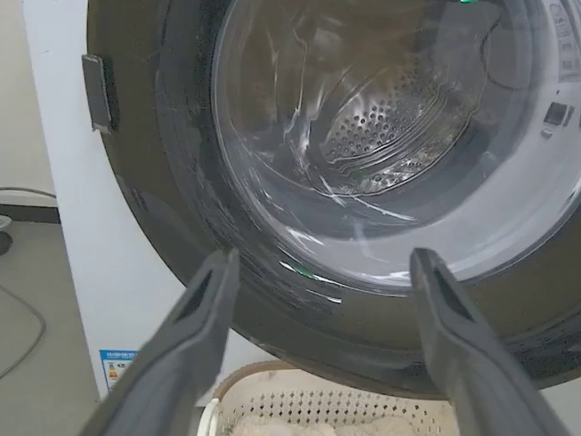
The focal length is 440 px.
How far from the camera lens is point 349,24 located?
40.9cm

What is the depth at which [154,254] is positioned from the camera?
48.3cm

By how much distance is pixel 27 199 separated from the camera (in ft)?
3.440

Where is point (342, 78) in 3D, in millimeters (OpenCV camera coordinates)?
(52, -140, 440)

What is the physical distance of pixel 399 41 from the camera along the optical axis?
419 mm

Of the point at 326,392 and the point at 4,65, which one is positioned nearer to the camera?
the point at 326,392

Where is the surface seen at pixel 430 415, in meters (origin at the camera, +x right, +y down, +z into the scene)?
(0.179, 0.254, 0.531)

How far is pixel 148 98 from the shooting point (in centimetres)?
37.8

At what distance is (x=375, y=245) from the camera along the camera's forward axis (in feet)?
1.606

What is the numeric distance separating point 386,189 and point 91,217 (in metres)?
0.315

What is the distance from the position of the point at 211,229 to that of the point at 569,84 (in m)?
0.380

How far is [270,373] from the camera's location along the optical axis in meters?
0.537

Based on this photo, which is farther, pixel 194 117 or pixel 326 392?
pixel 326 392

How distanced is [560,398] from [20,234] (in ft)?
3.809

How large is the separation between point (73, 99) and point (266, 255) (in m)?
0.224

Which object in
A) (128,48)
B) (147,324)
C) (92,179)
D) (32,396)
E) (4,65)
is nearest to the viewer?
(128,48)

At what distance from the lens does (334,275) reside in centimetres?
45.8

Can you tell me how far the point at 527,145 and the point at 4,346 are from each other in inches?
32.77

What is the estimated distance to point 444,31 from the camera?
409 millimetres

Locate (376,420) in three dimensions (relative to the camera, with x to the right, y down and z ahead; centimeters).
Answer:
(11.4, 27.0, 55.7)

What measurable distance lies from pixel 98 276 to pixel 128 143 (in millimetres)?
181

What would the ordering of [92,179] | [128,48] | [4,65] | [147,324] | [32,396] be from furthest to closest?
[4,65] → [32,396] → [147,324] → [92,179] → [128,48]

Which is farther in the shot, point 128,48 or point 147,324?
point 147,324
